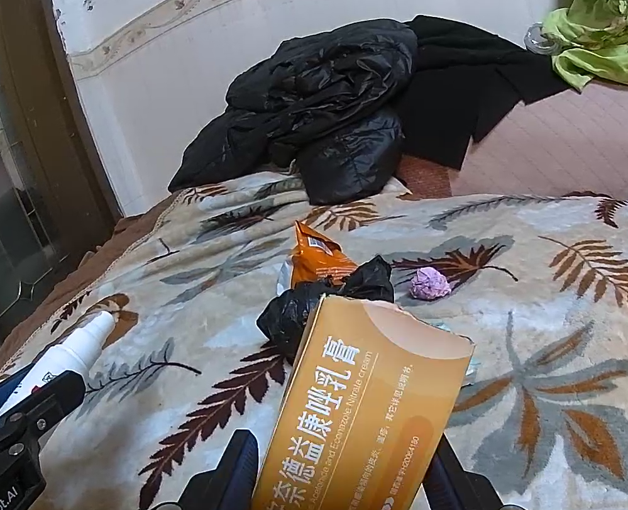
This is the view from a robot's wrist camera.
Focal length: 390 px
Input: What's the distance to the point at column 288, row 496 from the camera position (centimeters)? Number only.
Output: 9.5
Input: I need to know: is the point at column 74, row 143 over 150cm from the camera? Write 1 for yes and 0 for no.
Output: 0
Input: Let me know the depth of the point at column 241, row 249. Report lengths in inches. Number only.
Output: 20.0
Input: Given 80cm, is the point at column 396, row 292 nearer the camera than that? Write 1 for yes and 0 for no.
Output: 1
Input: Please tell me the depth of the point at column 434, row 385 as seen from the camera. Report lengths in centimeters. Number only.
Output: 9.8
